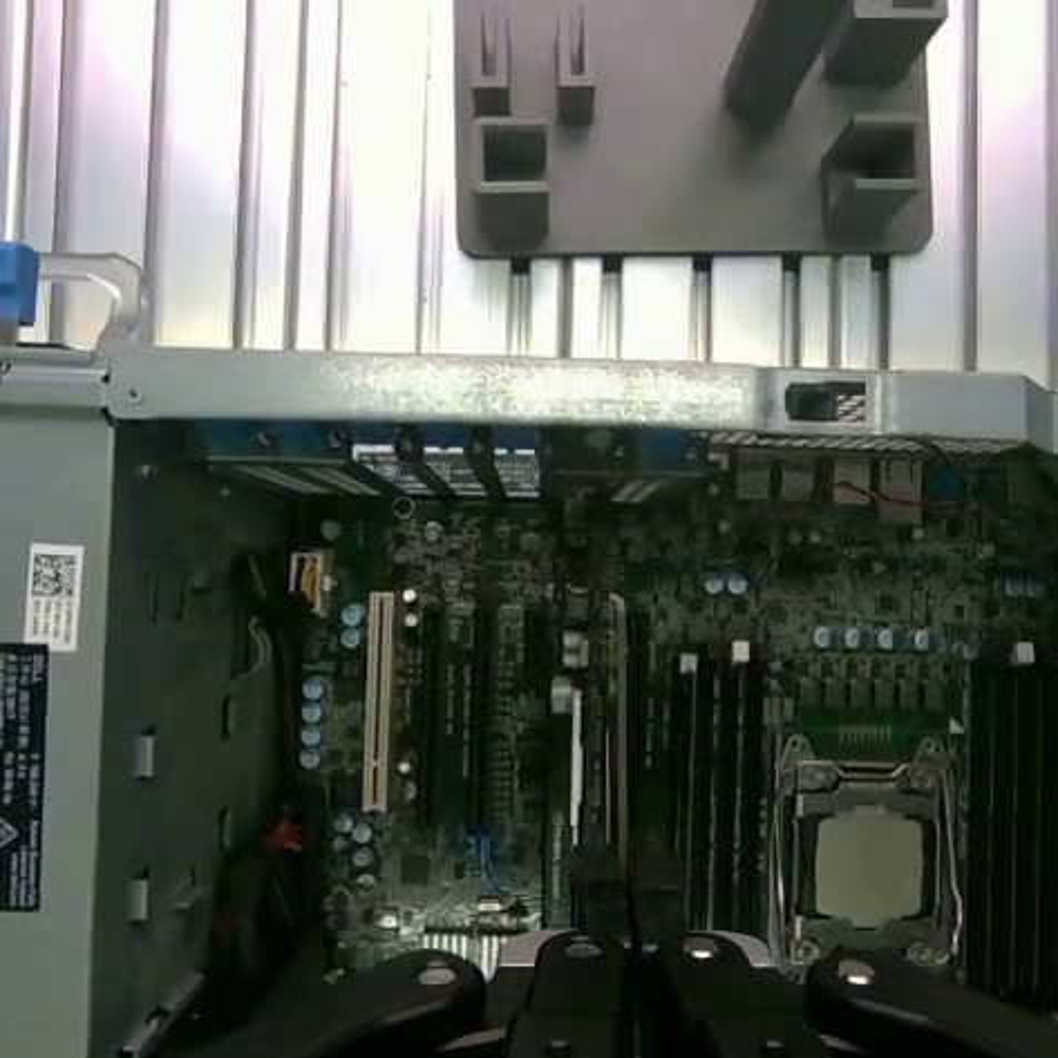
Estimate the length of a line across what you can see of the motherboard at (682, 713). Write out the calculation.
Real span ≈ 27.4 cm
Opposite edges: (300, 724), (971, 705)
Span in pixels = √((971 − 300)² + (724 − 705)²) = 671 px
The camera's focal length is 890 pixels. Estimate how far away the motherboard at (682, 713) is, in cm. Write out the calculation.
Depth = focal length × real span / span in pixels = 890 × 27.4 / 671 = 36.3 cm
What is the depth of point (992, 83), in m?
0.40
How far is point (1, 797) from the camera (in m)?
0.21
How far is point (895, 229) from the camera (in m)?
0.39
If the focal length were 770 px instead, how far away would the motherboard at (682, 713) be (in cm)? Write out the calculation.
Depth = focal length × real span / span in pixels = 770 × 27.4 / 671 = 31.4 cm
